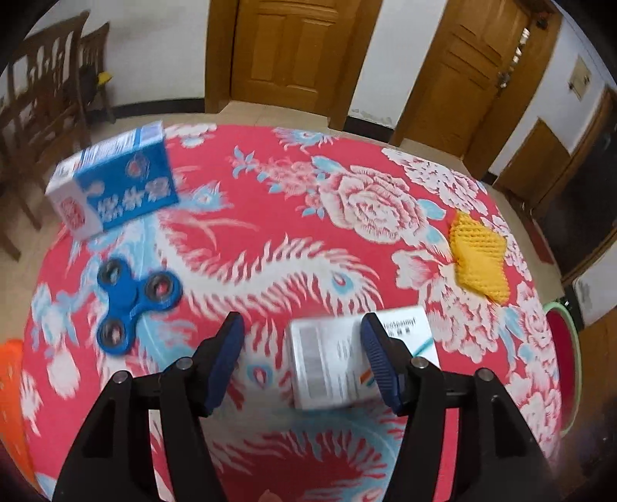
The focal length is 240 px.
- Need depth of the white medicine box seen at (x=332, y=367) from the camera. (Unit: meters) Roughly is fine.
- roughly 0.11 m
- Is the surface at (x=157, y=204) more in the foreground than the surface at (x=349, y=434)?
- no
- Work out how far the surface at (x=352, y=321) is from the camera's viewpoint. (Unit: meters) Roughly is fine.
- roughly 0.13 m
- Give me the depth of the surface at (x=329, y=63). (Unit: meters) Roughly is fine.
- roughly 1.21 m
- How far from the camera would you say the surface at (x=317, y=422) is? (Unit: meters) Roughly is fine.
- roughly 0.11 m
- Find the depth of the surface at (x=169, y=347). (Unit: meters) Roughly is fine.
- roughly 0.12 m
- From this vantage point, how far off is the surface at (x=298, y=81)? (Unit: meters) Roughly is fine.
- roughly 1.37 m
